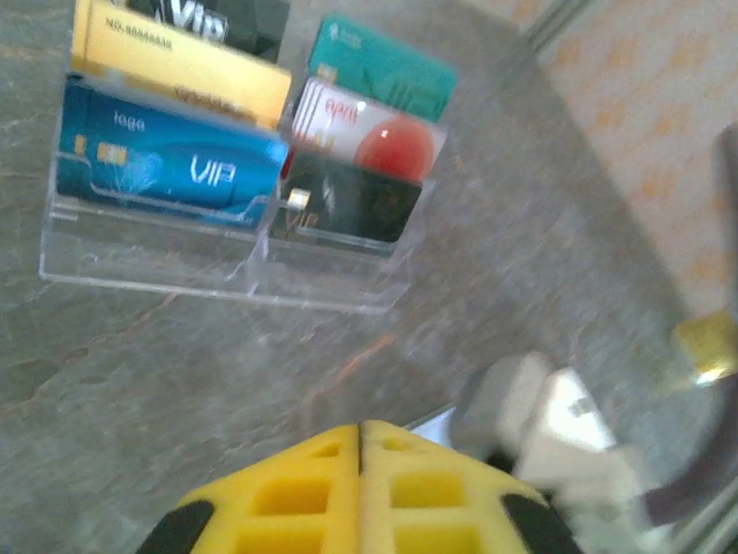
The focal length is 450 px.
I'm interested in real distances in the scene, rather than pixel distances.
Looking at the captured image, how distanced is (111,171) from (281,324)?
4.61 inches

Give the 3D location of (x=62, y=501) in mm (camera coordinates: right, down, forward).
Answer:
(-117, 87, 175)

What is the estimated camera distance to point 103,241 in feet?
0.753

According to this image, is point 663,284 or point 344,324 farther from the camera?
point 663,284

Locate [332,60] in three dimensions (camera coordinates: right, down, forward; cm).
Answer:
(-1.6, -11.4, 23.7)

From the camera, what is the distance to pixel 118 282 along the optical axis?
22.4 cm

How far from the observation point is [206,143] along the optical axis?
210 mm

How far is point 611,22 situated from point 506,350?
25.99 inches

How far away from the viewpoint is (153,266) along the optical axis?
0.238m

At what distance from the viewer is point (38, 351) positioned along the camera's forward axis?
193 mm

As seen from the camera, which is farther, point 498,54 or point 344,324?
point 498,54

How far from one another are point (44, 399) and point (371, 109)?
0.208 metres

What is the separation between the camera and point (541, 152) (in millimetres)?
586

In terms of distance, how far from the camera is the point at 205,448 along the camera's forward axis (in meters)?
0.211

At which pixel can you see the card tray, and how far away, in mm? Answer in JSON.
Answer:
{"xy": [150, 248], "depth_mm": 241}

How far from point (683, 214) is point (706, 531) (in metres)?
0.442

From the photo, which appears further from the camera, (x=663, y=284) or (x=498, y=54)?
(x=498, y=54)

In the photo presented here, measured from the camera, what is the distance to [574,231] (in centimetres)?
52.9
